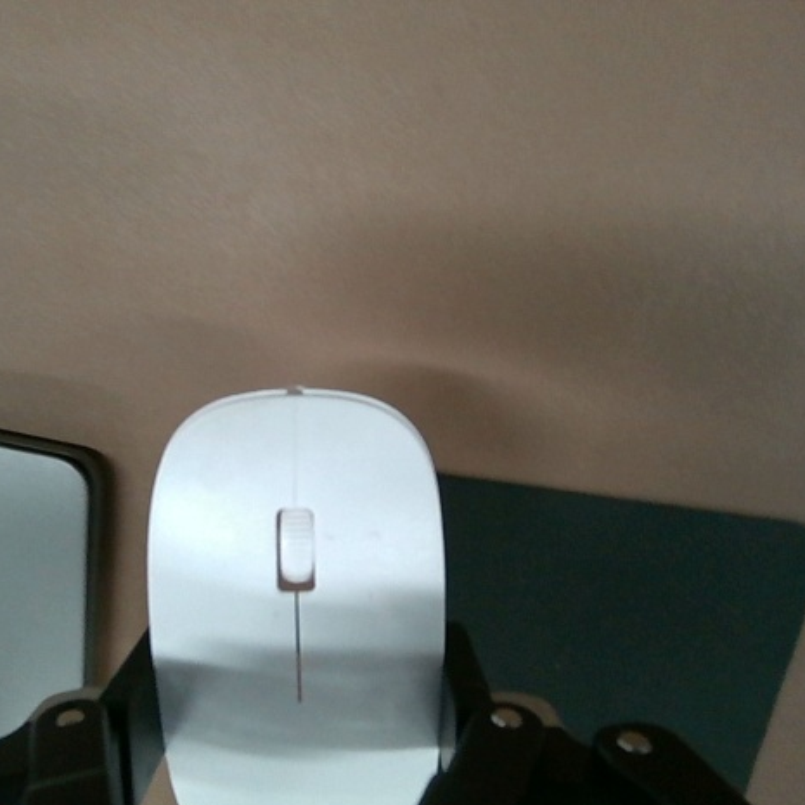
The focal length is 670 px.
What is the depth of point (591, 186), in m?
0.173
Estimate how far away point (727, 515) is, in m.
0.192
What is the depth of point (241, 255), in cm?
18.9
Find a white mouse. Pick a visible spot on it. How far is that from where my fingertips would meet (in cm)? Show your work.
Where the fingertips would meet: at (306, 676), depth ≈ 16.4 cm
White mouse: at (295, 570), depth ≈ 12.4 cm
Forward = object depth - fingertip depth = 12.4 - 16.4 = -4.0 cm
Right of the fingertips ≈ 0.1 cm
Down from the fingertips ≈ -3.5 cm
Distance = √(forward² + right² + down²) = √((-4.0)² + 0.1² + (-3.5)²) = 5.3 cm
